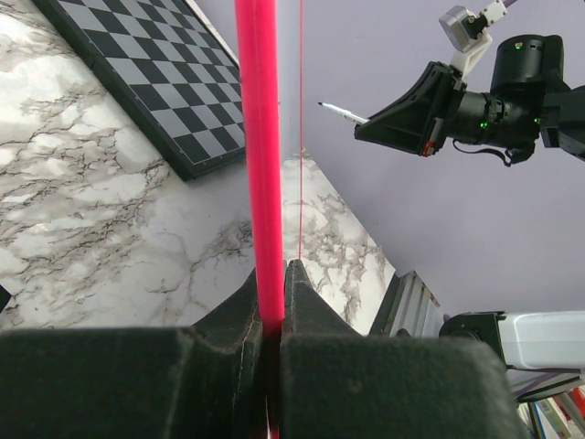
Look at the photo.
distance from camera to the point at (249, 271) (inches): 14.9
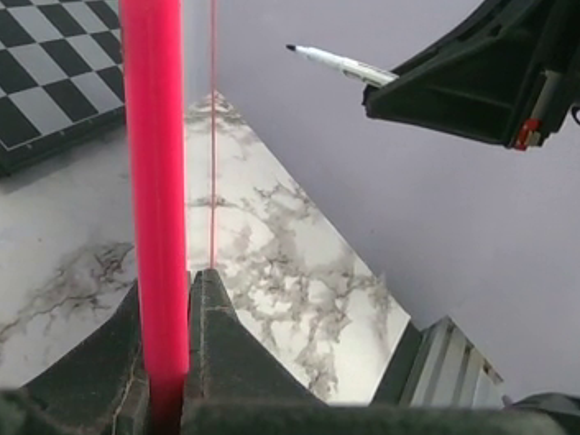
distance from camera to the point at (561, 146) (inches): 26.1
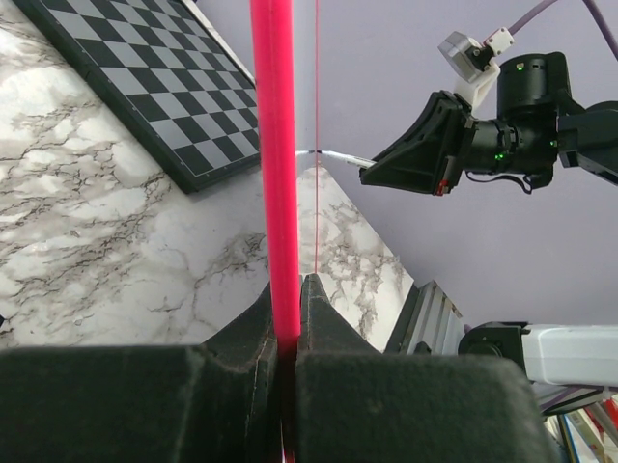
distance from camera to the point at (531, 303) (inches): 26.9
